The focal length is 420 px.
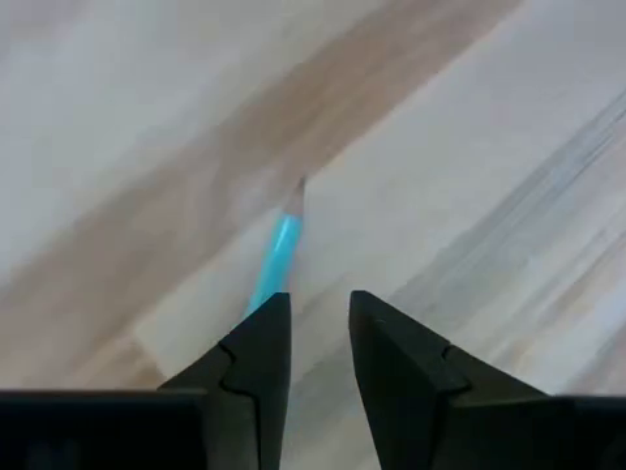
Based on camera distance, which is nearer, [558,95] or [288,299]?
[288,299]

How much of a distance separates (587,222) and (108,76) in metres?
0.16

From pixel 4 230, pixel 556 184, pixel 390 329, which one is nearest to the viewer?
pixel 390 329

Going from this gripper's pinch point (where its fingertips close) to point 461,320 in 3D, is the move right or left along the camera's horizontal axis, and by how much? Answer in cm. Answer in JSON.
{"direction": "right", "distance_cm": 4.3}

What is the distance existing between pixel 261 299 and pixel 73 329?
0.185ft

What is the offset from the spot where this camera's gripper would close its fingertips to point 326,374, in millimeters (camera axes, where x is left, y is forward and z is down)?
(-1, 17, 22)

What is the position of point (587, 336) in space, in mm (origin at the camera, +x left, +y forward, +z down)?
(-86, 138, 32)

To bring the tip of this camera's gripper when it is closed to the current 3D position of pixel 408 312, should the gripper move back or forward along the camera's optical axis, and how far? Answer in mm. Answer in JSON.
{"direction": "forward", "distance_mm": 22}

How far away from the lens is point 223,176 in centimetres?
13.0

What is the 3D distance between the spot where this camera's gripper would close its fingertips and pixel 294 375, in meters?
0.03

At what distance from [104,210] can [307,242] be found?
0.06 m

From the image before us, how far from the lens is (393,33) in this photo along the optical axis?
141mm

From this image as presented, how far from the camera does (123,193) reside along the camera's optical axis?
4.95 inches

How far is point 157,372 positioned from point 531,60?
0.514 ft

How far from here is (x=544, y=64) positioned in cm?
14.6

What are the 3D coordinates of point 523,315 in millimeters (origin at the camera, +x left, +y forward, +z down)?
(-66, 136, 25)

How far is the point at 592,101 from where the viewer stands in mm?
147

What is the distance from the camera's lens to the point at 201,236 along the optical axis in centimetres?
12.7

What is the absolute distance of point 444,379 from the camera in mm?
64

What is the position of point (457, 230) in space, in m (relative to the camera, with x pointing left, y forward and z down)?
(-0.045, 0.137, -0.001)

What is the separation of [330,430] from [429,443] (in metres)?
0.07

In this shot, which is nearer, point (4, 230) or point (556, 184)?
point (4, 230)

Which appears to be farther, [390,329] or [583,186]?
[583,186]

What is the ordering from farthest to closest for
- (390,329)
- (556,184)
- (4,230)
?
(556,184) → (4,230) → (390,329)

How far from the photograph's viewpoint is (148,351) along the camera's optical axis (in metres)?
0.12

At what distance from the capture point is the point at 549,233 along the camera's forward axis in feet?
0.46

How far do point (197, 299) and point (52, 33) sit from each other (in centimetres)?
9.6
